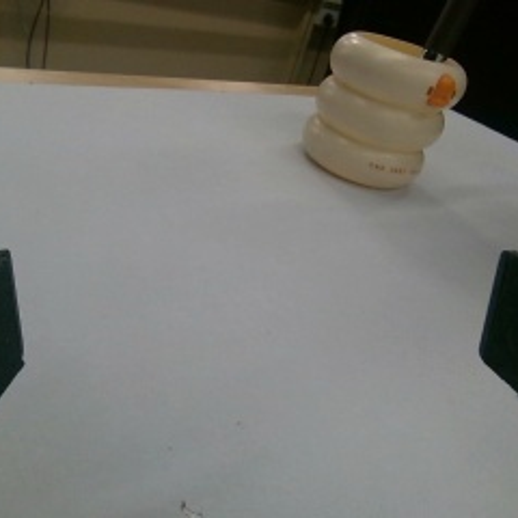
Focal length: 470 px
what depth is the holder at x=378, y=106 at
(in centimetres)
34.2 centimetres.

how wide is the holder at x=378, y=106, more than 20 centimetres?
No.

